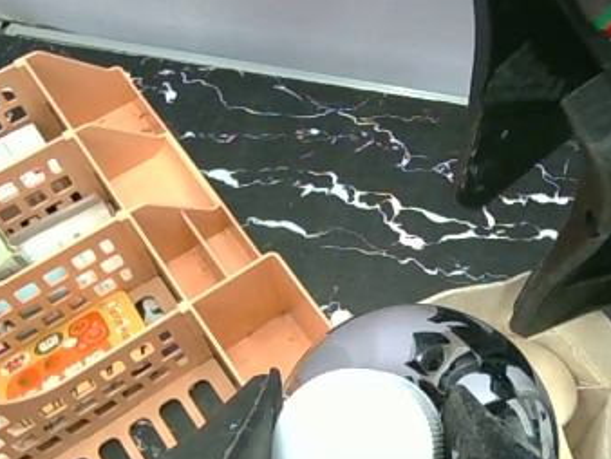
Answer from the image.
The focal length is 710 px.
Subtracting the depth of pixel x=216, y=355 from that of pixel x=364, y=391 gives -337mm.
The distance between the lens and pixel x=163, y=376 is 485mm.
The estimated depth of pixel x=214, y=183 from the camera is 588mm.
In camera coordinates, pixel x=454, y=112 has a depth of 607mm.
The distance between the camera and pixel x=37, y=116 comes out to 584mm.
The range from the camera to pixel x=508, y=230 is 546mm.
